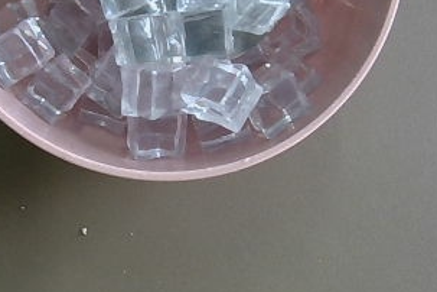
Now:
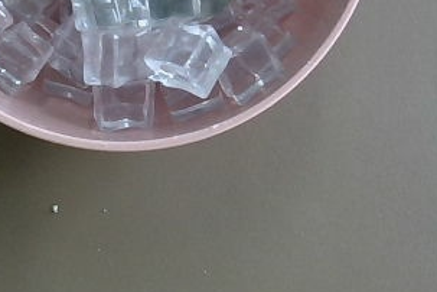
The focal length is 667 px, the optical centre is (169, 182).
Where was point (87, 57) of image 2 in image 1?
[125, 90]
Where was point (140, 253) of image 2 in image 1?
[164, 276]
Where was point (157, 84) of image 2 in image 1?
[190, 116]
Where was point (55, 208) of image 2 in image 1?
[84, 231]
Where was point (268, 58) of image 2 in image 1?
[296, 94]
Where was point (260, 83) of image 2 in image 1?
[288, 118]
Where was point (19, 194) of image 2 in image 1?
[50, 216]
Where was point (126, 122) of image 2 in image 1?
[158, 151]
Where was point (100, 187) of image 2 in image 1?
[127, 211]
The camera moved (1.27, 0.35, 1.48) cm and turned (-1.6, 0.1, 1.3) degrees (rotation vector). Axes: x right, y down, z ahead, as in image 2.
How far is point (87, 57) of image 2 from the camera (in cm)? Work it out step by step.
In image 1: (125, 90)
Lens distortion: small
Without the rotation = (125, 90) rotated by (1.6, -0.1, -1.3) degrees = (121, 72)
Disparity in x = 121 - 87 = 34 px
Pixels from centre = 121 - 169 = -48 px
Depth = (focal length * move right - pixels from centre * move ahead) / disparity = (667 * 1.27 - (-48) * 1.48) / 34 = (847.09 - (-71.04)) / 34 = 918.13 / 34 = 27.0 cm
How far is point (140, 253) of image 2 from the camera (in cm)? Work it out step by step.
In image 1: (164, 276)
Lens distortion: small
Without the rotation = (164, 276) rotated by (1.6, -0.1, -1.3) degrees = (165, 257)
Disparity in x = 165 - 140 = 25 px
Pixels from centre = 165 - 169 = -4 px
Depth = (focal length * move right - pixels from centre * move ahead) / disparity = (667 * 1.27 - (-4) * 1.48) / 25 = (847.09 - (-5.92)) / 25 = 853.01 / 25 = 34.1 cm
